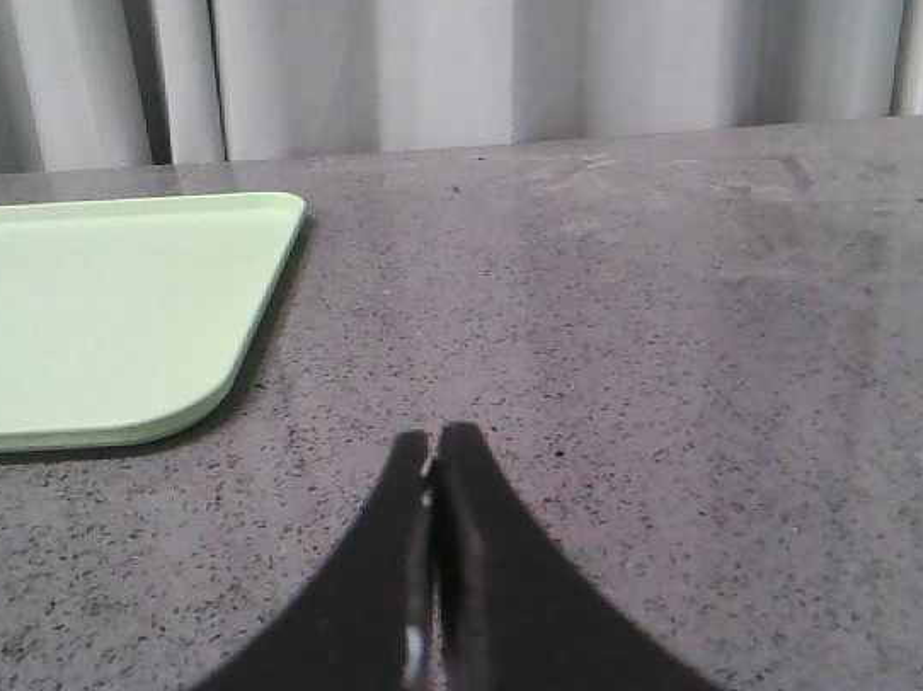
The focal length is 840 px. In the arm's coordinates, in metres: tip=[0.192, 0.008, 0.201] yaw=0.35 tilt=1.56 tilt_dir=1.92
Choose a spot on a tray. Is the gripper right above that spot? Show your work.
Tray: pixel (46, 317)
Where the gripper would land: below the picture
Gap right in the picture ≈ -0.204 m
Gap up in the picture ≈ 0.272 m
Picture right, in the arm's axes = (cos(yaw), sin(yaw)) = (cos(0.35), sin(0.35)) = (0.939, 0.343)
Picture up, in the arm's axes = (-sin(yaw), cos(yaw)) = (-0.343, 0.939)
Move = gap right × picture right + gap up × picture up = -0.204 × (0.939, 0.343) + 0.272 × (-0.343, 0.939) = (-0.285, 0.185) m
Target = tip + move = (0.192, 0.008) + (-0.285, 0.185) = (-0.093, 0.193) m
Length of the move = √((-0.285)² + 0.185²) = 0.340 m
Lined up (within 0.02 m)? 0.340 ≥ 0.02, so no
